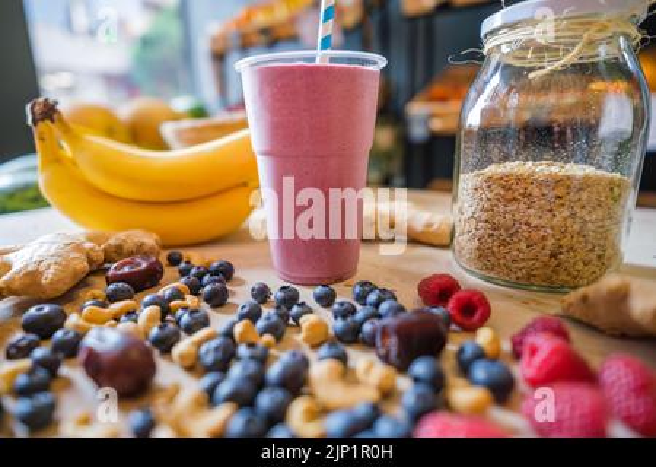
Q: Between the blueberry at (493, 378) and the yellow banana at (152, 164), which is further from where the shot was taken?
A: the yellow banana
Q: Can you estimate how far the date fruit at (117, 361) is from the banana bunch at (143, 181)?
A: 172 mm
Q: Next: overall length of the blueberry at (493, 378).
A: 17 mm
